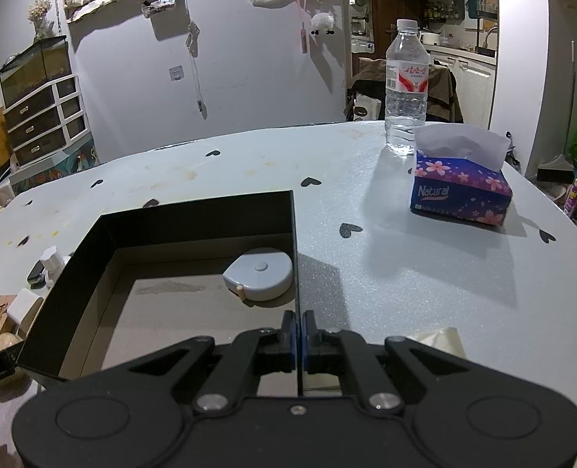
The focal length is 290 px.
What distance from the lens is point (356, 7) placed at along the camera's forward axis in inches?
97.30

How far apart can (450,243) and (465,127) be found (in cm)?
13.3

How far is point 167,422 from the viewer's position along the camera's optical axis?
0.045 metres

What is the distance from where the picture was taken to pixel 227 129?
1125mm

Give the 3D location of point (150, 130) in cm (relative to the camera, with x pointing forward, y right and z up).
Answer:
(109.3, -58.4, 44.2)

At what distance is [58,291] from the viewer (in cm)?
18.0

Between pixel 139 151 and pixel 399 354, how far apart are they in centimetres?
132.7

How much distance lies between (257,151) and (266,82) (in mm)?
695

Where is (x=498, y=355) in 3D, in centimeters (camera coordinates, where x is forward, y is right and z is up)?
(16.5, 15.8, -9.0)

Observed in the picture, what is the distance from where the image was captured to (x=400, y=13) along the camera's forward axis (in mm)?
2327

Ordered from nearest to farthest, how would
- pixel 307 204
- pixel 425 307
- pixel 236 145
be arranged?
pixel 425 307, pixel 307 204, pixel 236 145

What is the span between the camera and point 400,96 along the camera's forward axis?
39.0 centimetres

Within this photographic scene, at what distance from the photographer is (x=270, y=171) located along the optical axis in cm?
42.9

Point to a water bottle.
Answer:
(407, 86)

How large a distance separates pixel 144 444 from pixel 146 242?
10.28 inches

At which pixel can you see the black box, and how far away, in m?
(200, 216), 0.255 m

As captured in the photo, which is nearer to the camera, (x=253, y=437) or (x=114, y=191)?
(x=253, y=437)

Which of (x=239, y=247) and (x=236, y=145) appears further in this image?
(x=236, y=145)

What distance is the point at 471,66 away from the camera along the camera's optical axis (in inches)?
57.84

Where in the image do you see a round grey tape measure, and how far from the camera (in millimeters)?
[261,273], 239 millimeters

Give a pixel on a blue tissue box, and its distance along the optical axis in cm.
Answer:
[460,184], 26.8 cm
